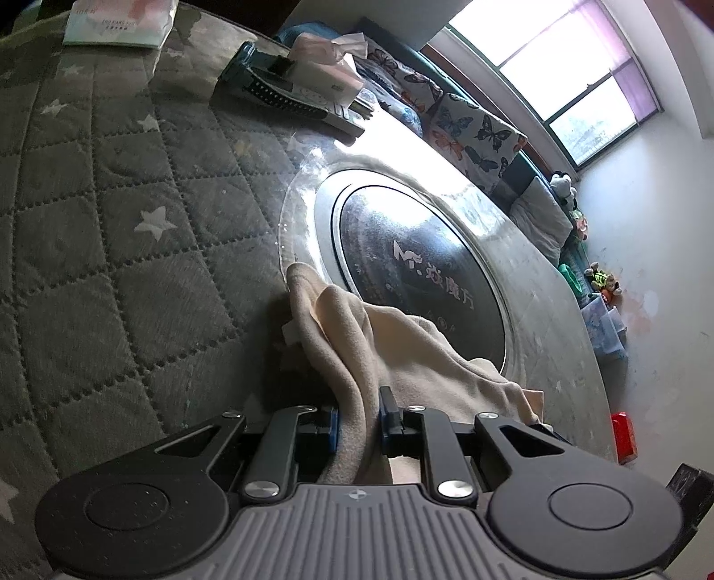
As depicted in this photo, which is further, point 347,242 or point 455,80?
point 455,80

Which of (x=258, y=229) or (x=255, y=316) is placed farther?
(x=258, y=229)

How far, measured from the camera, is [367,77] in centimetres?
137.0

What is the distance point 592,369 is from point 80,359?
2.638 ft

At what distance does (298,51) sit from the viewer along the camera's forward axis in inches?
11.93

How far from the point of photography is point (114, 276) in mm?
128

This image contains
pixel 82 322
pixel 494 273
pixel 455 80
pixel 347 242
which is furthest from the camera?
pixel 455 80

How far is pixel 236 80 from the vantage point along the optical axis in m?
0.247

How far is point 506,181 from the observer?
202.9 cm

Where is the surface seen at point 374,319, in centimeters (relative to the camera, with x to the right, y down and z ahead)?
(0.8, 0.3, 18.9)

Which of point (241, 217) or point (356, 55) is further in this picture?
point (356, 55)

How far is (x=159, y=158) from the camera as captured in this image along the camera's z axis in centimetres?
17.1

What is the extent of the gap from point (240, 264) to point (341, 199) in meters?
0.134

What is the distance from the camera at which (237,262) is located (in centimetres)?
17.9

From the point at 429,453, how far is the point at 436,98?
6.712ft

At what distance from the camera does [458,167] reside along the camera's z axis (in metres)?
1.780

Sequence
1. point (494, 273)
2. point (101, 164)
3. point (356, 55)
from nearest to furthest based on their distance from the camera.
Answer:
point (101, 164) → point (356, 55) → point (494, 273)

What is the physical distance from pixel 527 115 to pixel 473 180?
121.3cm

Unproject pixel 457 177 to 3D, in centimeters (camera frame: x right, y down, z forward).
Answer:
(17.2, -24.2, 53.3)

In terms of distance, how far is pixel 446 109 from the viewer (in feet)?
5.362

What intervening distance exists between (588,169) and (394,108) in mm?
2489

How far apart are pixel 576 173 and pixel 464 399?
3.549 meters

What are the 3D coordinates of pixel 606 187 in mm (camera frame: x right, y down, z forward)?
(2348, -1208, 2329)
